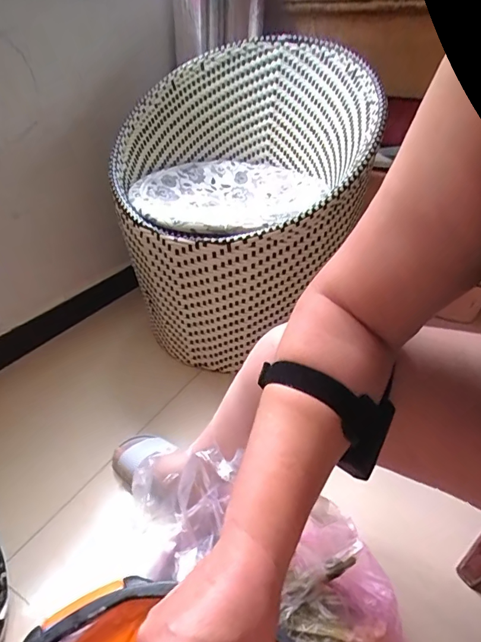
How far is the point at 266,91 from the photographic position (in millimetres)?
1090

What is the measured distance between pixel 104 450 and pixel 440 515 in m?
0.78

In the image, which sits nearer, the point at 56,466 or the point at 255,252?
the point at 255,252

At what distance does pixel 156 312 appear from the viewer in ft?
3.38

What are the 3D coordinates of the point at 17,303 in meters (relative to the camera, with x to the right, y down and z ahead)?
(-0.684, -0.054, 1.280)

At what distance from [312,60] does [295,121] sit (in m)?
0.14

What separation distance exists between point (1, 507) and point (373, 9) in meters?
1.52

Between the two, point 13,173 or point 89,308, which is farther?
point 89,308

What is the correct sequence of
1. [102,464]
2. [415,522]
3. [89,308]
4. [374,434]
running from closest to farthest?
[374,434]
[415,522]
[102,464]
[89,308]

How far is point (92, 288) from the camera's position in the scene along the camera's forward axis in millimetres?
1253

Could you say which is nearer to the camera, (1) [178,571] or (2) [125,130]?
(1) [178,571]

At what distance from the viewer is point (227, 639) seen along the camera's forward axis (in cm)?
23.1

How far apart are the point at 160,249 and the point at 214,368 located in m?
0.34

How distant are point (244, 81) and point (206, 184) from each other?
0.30m

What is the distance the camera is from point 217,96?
3.632ft

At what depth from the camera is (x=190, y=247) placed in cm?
81.1

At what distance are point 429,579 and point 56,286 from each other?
1.32 m

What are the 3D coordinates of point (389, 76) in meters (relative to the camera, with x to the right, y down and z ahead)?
(0.396, -0.649, 1.108)

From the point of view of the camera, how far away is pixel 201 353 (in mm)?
1012

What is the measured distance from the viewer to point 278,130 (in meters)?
1.10

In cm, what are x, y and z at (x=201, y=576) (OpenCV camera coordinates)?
(-2.4, 16.0, 26.2)

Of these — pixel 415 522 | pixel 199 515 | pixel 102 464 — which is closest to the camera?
pixel 199 515

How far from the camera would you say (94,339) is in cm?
118.1
